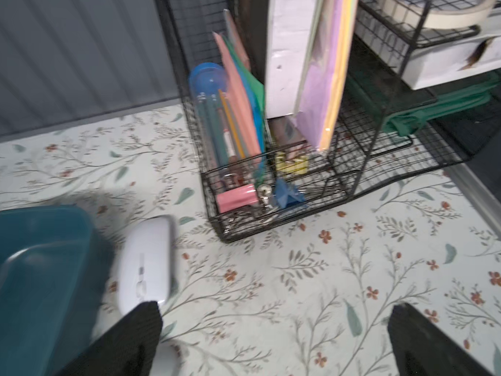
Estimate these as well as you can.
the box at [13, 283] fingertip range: 39 centimeters
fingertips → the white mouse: 25 centimeters
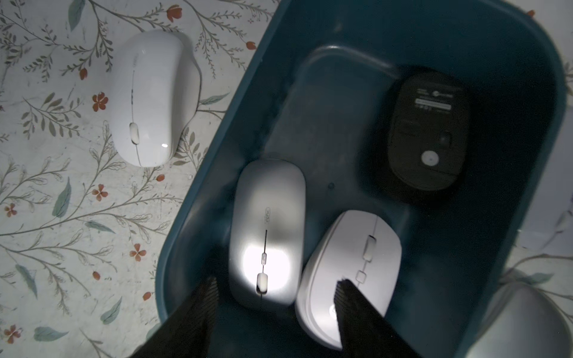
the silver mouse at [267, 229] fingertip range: 6 centimeters
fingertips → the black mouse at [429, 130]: 14 centimeters
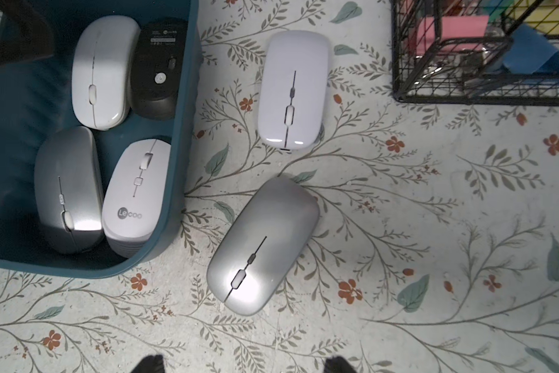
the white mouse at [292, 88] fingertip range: 21 centimeters
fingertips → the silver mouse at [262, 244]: 13 centimeters
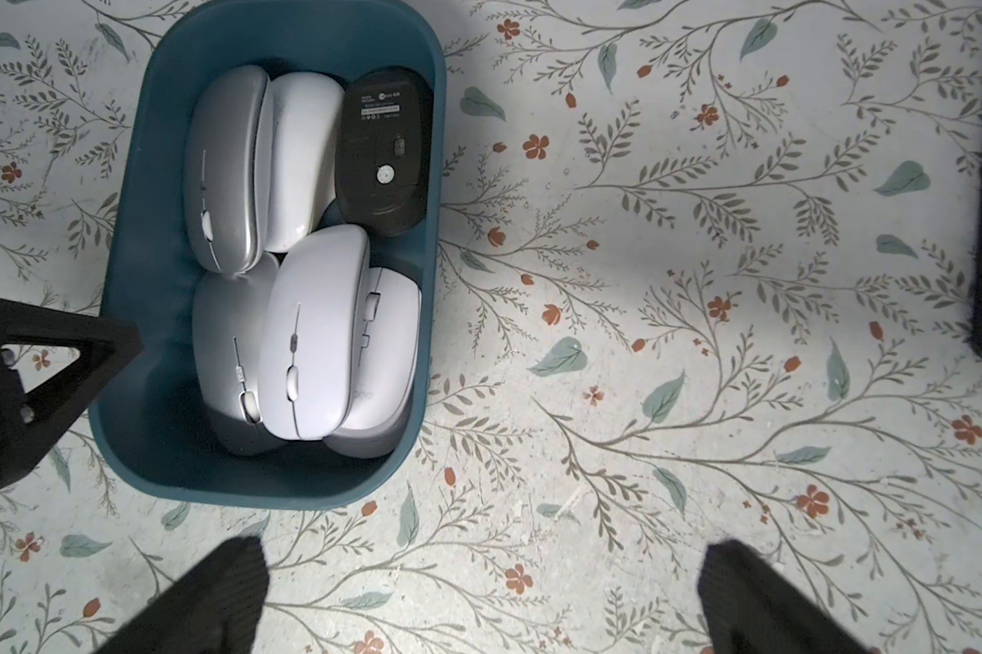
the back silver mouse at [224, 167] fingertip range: 25 centimeters
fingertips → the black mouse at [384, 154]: 22 centimeters
